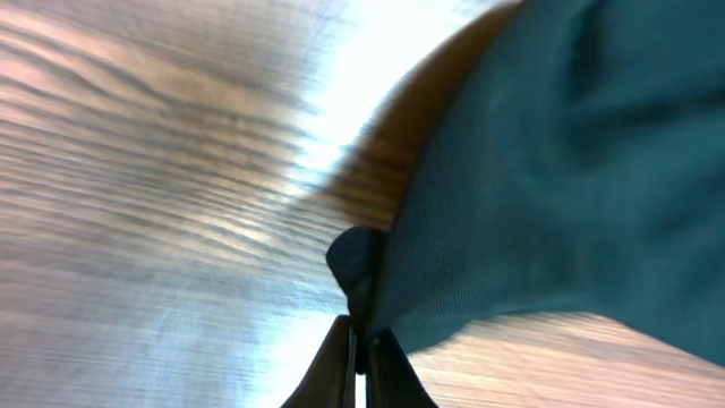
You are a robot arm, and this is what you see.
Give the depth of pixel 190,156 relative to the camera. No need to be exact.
Roughly 0.13 meters.
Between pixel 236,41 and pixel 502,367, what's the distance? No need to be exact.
Best guess: 0.18 meters.
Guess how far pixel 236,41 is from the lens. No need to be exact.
0.12 meters.
